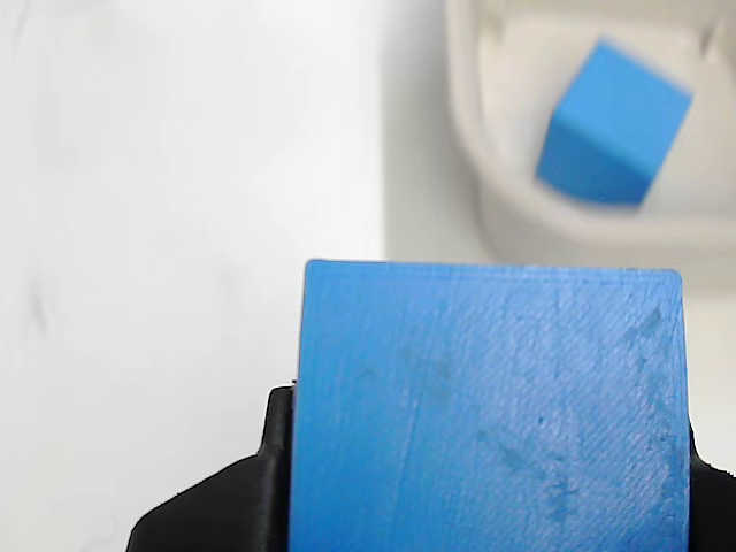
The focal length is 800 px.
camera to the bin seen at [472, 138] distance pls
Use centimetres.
29.8 centimetres
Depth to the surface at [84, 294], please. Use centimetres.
32.7 centimetres
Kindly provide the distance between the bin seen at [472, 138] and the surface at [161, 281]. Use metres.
0.144 metres
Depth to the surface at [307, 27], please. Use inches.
15.4 inches
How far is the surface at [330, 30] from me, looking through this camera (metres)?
0.392 metres
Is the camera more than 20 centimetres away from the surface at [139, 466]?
yes
